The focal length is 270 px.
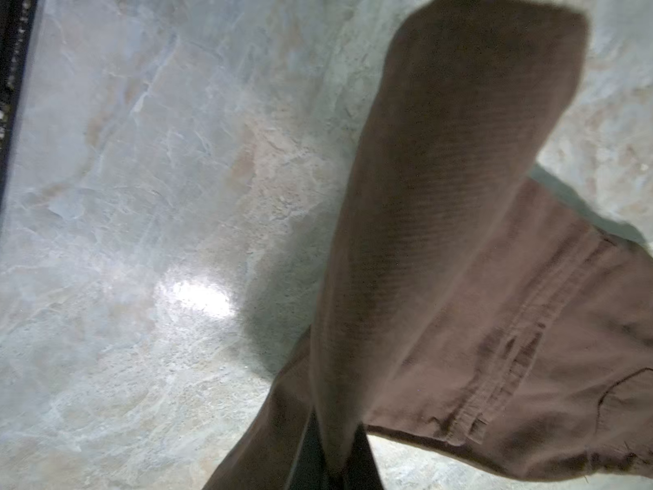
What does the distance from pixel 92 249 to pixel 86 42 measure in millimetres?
101

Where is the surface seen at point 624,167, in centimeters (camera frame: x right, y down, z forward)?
(24.4, -6.0, 22.3)

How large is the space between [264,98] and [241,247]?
0.085m

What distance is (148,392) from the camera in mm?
205

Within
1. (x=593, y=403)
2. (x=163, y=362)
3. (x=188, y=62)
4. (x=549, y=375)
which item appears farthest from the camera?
(x=593, y=403)

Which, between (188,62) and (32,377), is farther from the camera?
(32,377)

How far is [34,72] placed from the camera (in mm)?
135

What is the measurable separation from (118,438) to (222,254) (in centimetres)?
16.9

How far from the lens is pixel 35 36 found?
0.430 feet

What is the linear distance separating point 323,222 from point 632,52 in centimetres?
24.2

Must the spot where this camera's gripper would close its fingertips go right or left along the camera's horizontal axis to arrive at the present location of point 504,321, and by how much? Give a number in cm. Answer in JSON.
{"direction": "right", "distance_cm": 14.8}

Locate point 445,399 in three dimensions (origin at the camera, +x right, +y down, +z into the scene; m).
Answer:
(0.106, 0.129, 0.240)

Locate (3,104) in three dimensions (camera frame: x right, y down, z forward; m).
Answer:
(-0.158, -0.064, 0.138)

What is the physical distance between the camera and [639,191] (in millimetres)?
235

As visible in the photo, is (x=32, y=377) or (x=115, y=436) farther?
(x=115, y=436)

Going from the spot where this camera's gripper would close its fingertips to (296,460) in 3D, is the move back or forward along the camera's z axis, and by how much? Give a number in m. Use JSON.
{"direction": "back", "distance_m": 0.027}

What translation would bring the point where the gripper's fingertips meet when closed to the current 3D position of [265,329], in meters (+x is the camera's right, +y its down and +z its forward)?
(-0.047, 0.007, 0.115)

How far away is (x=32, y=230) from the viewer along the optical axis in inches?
6.14

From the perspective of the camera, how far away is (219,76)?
0.150 metres

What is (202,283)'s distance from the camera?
0.611 feet

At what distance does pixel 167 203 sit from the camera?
6.50 inches

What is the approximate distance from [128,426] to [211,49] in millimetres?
254

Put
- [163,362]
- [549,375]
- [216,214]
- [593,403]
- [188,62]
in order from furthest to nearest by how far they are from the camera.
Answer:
[593,403] → [549,375] → [163,362] → [216,214] → [188,62]

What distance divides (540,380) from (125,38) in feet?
1.250

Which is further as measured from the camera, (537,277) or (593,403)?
(593,403)

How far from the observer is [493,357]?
23.3 cm

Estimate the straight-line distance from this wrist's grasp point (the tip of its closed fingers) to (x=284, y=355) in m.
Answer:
0.134
